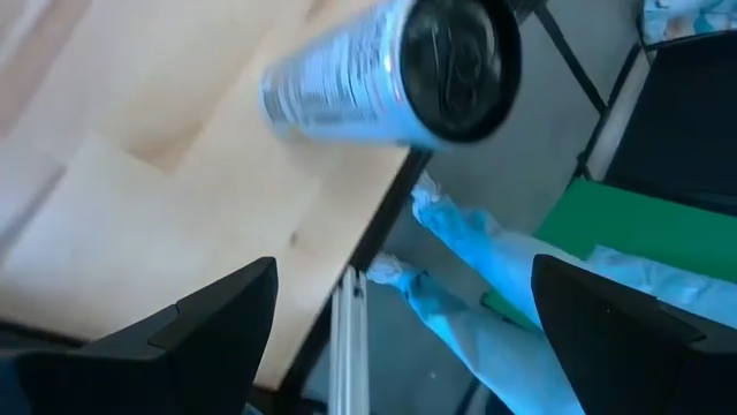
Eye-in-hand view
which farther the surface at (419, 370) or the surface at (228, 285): surface at (419, 370)
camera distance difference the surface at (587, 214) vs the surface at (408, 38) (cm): 163.0
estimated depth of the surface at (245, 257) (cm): 25.6
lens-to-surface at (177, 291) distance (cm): 23.8
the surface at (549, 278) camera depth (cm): 9.5
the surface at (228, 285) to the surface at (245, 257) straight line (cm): 17.9
